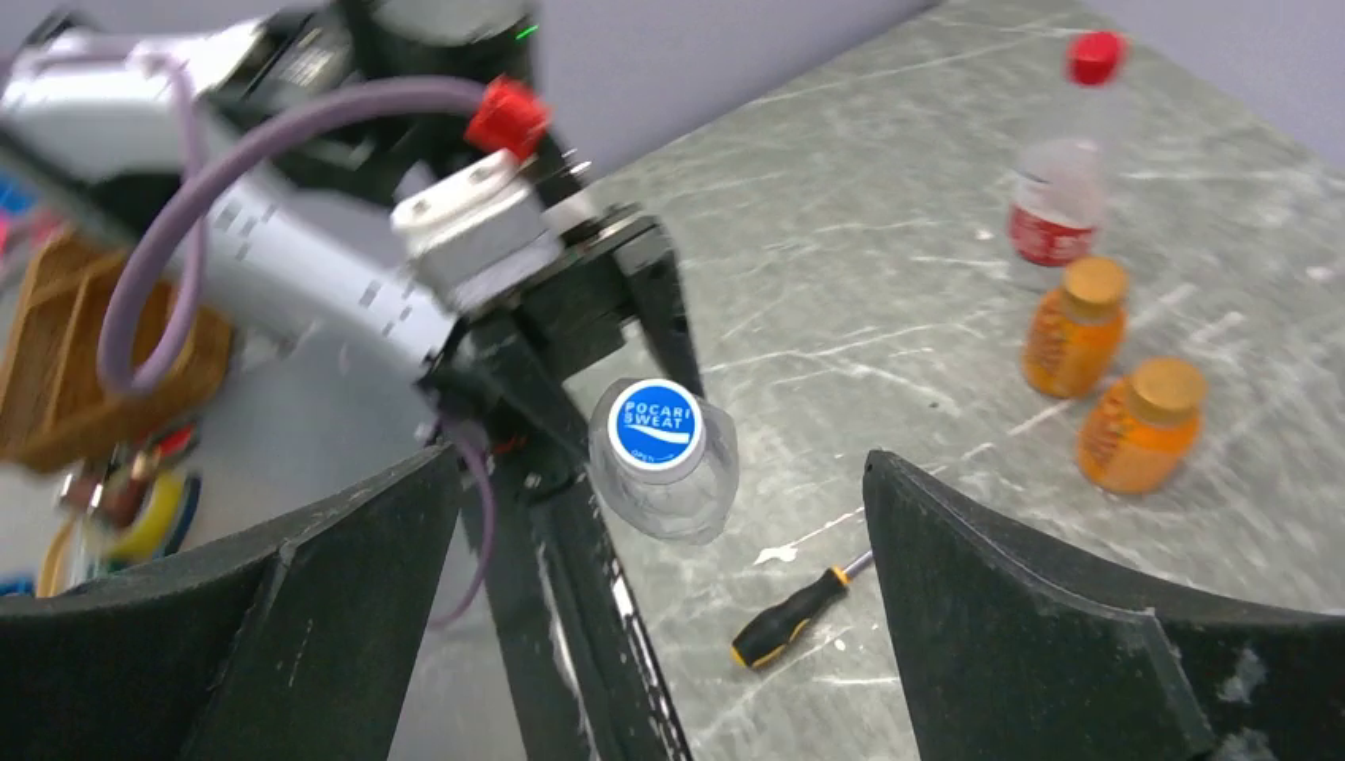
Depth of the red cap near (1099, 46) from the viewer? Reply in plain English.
In camera coordinates, the red cap near (1099, 46) has a depth of 423 millimetres.
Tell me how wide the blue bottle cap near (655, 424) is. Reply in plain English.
Width-wise, the blue bottle cap near (655, 424) comes in at 29 millimetres.
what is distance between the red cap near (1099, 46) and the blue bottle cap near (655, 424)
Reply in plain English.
The real-world distance between the red cap near (1099, 46) and the blue bottle cap near (655, 424) is approximately 405 millimetres.
